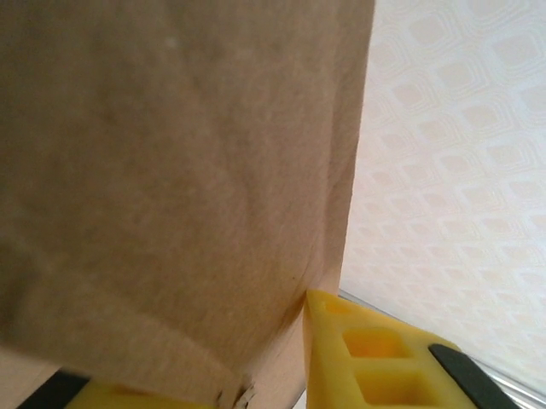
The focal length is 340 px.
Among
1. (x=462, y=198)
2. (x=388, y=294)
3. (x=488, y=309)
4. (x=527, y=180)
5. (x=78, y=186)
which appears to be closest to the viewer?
(x=78, y=186)

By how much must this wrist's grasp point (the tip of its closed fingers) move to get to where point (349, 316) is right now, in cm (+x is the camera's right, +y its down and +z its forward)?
(1.6, -0.4, -2.0)

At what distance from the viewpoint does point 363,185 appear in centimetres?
47.1

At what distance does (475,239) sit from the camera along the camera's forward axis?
42.0 cm

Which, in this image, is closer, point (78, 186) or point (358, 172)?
point (78, 186)

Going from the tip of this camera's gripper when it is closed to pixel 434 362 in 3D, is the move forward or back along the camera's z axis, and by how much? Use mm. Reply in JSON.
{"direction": "back", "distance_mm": 37}

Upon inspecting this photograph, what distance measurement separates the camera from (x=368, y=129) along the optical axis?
15.70 inches

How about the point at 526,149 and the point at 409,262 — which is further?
the point at 409,262

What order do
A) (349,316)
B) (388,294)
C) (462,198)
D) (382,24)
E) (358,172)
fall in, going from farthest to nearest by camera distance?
(388,294), (358,172), (462,198), (382,24), (349,316)

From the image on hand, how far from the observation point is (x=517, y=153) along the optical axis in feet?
1.044

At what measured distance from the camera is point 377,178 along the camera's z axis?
44.7 centimetres

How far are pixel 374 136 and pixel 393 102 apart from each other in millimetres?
53

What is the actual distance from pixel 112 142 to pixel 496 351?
70.3 centimetres

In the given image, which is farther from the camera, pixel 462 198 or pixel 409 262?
pixel 409 262

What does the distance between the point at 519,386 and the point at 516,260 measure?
345 millimetres

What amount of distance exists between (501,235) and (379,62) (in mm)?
251

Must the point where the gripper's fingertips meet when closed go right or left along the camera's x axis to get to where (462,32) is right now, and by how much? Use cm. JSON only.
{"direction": "right", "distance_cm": 15.9}

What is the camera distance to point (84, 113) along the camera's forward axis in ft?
0.137

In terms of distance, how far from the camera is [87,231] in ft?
0.150

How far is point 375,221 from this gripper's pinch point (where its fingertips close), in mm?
442

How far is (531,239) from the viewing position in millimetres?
374

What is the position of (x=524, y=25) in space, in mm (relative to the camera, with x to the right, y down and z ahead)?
(192, -135, 252)

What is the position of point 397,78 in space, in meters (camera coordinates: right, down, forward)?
(0.128, -0.126, 0.336)

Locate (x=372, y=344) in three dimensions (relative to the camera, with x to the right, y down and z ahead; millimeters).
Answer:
(22, 31, 72)

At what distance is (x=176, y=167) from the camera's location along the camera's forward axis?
0.053 meters

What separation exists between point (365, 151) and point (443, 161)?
93 mm

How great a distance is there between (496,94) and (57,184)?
0.352 m
